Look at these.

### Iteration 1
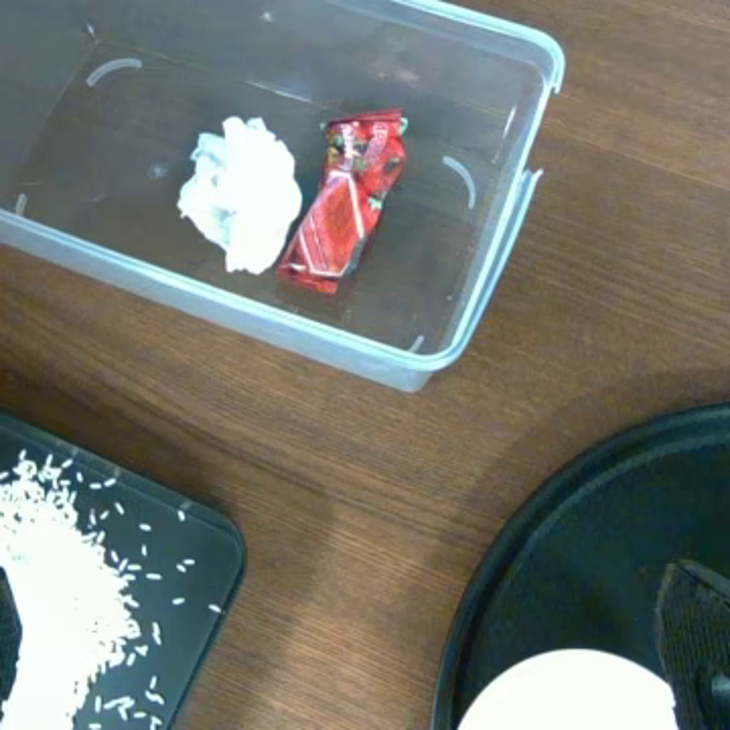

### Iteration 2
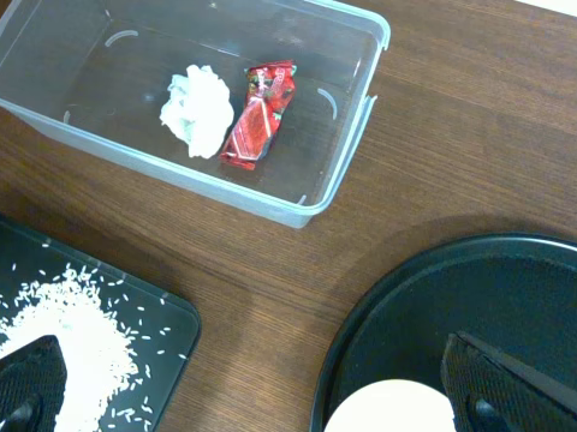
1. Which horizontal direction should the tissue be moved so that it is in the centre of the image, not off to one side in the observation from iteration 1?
Right

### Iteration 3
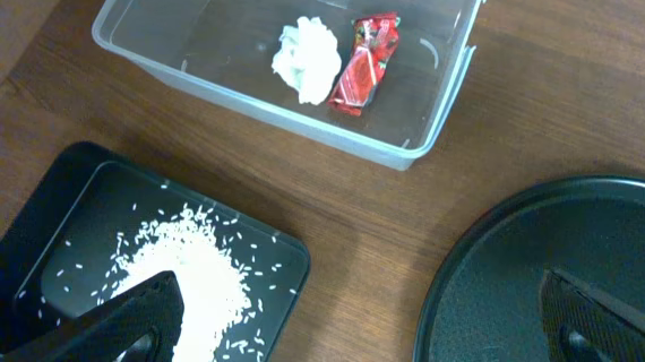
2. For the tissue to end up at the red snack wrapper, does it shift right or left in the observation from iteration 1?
Right
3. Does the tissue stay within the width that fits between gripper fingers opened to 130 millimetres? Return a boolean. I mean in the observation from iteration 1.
True
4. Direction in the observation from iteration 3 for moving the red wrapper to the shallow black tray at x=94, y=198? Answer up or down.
Down
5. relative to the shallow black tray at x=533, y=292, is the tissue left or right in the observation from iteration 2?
Left
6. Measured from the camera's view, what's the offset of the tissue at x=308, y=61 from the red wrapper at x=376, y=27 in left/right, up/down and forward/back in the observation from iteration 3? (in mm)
Left by 70 millimetres, down by 42 millimetres, back by 21 millimetres
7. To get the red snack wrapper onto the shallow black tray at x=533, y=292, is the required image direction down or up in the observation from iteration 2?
Down
